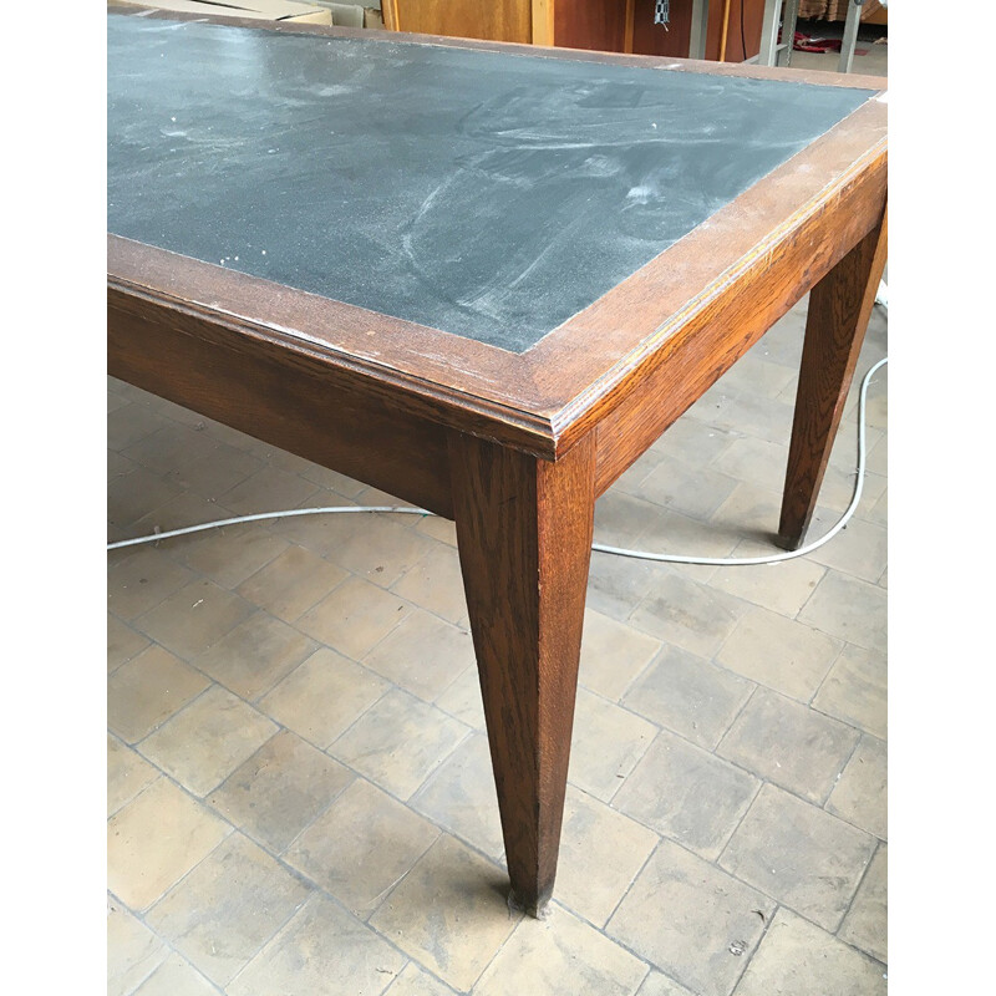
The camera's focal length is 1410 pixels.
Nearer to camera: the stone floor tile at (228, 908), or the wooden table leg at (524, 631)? The wooden table leg
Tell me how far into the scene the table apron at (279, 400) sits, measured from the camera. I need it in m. 1.80 m
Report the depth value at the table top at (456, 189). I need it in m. 2.01 m
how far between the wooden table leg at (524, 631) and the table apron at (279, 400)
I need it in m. 0.43 m
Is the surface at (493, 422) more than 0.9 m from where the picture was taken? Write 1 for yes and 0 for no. 1
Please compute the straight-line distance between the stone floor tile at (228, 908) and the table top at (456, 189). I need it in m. 1.13 m
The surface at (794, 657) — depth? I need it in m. 2.52 m
